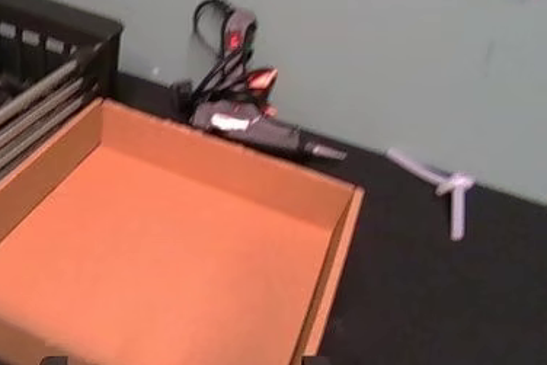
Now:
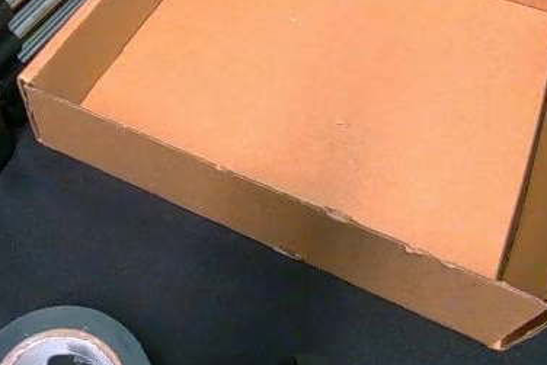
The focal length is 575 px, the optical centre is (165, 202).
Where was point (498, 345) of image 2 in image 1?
out of view
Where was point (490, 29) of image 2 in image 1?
[281, 239]
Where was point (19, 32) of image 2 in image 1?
out of view
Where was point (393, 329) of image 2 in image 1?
out of view
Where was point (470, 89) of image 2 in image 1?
[261, 284]
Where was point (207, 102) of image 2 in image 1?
[59, 289]
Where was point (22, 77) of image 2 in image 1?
out of view
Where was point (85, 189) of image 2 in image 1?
out of view
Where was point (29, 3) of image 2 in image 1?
out of view
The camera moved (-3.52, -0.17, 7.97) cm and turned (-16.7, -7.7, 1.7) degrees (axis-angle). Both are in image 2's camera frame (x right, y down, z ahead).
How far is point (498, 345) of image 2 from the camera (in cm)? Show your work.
Same point in image 1: out of view, so can't triangulate
Depth ≈ 19.8 cm
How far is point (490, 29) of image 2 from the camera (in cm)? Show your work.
Same point in image 1: (281, 239)
Lens distortion: small
Corrected for the turn = (281, 239) rotated by (16.7, 7.7, -1.7) degrees = (367, 62)
Parallax in x = 367 - 490 = -123 px
Pixels from centre = 367 - 165 = 202 px
Depth = (focal length · move right - pixels from centre · move ahead) / parallax = (575 · (-3.52) - 202 · 7.97) / (-123) = (-2024 - 1609.94) / (-123) = -3633.94 / (-123) = 29.5 cm
